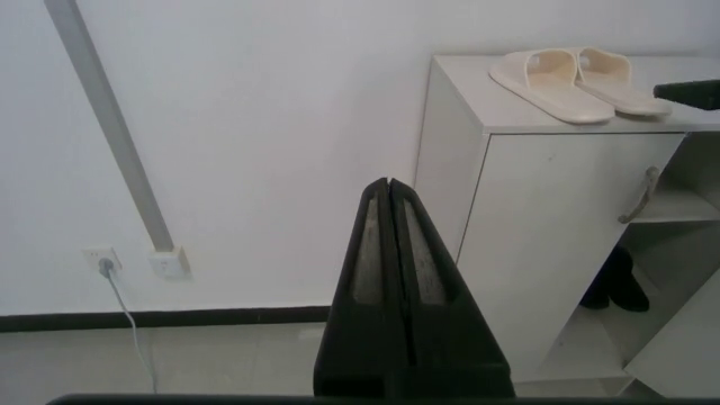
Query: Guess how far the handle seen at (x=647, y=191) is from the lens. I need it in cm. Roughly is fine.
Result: around 43 centimetres
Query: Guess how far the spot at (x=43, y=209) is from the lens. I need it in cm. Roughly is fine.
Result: around 68 centimetres
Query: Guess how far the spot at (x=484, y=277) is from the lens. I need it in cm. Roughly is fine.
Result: around 52 centimetres
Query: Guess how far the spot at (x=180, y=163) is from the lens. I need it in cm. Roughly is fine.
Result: around 65 centimetres
